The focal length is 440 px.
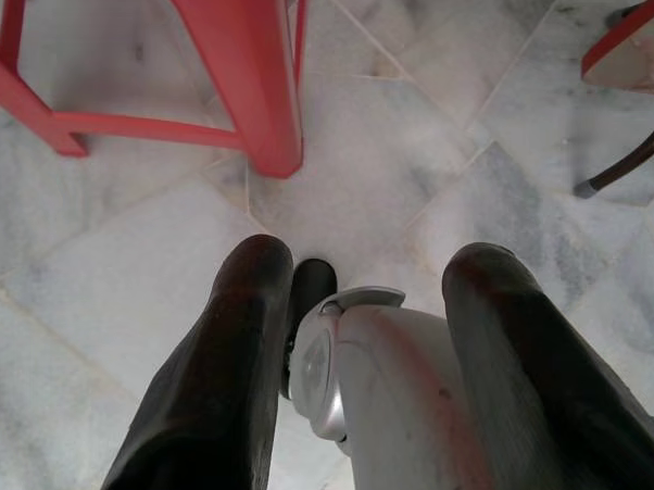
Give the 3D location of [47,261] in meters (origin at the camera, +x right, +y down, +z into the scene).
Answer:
(-0.387, 0.023, 0.617)

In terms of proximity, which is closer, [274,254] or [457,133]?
[274,254]

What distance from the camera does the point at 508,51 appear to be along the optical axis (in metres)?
0.682

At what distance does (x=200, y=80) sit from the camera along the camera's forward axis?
63.9 centimetres

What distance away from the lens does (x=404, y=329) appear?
20.4cm

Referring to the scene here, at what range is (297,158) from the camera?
606 mm

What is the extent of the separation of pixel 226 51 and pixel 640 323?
0.733 meters

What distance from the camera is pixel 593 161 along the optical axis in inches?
27.09

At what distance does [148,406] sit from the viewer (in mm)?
63

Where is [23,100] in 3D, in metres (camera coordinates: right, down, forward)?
(-0.304, -0.145, 0.449)

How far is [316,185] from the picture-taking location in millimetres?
649

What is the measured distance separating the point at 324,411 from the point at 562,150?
0.614 m

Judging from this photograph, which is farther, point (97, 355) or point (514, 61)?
point (514, 61)

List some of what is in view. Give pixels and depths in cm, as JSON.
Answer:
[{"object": "marble floor", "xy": [444, 153], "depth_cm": 66.8}]

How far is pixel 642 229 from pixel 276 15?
672 mm

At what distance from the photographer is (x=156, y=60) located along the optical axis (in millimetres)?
636

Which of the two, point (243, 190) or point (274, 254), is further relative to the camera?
point (243, 190)

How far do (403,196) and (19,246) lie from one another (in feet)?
1.789
